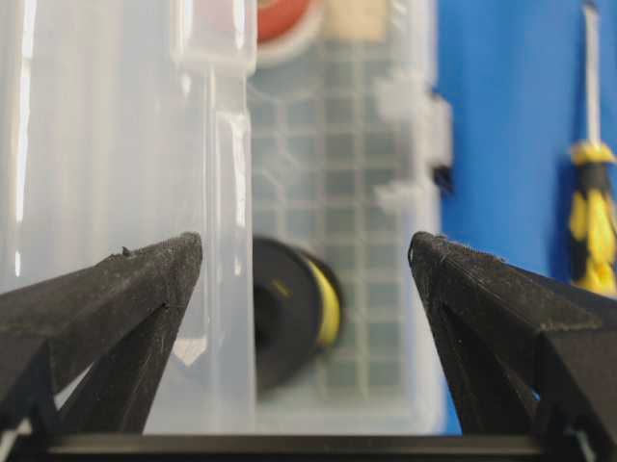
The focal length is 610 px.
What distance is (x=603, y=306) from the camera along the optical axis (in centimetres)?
10.2

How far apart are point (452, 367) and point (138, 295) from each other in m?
0.069

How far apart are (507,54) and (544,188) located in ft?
0.262

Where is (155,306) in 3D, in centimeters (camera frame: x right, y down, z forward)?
(-3.2, 1.8, 13.7)

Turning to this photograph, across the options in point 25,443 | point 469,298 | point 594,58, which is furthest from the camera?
point 594,58

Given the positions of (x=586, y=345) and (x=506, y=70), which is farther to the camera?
(x=506, y=70)

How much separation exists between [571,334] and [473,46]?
29.6cm

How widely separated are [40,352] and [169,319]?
0.056 meters

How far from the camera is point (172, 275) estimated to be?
0.475ft

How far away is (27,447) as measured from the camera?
0.279 feet

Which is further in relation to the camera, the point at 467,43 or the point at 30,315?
the point at 467,43

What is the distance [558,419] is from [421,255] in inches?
2.78

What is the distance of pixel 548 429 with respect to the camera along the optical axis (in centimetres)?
9.0

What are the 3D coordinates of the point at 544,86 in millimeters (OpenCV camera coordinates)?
(141, -81, 349)

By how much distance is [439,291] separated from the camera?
14.2 cm

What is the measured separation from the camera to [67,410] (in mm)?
125

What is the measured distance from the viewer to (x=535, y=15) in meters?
0.351

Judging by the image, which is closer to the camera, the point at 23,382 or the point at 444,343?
the point at 23,382

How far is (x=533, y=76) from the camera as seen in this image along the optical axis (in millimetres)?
349

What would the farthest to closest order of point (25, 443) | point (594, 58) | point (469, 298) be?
1. point (594, 58)
2. point (469, 298)
3. point (25, 443)

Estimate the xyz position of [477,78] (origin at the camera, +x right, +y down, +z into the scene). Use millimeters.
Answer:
(104, -86, 354)

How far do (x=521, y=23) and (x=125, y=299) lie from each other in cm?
31.3

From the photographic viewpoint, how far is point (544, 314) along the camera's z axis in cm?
10.0
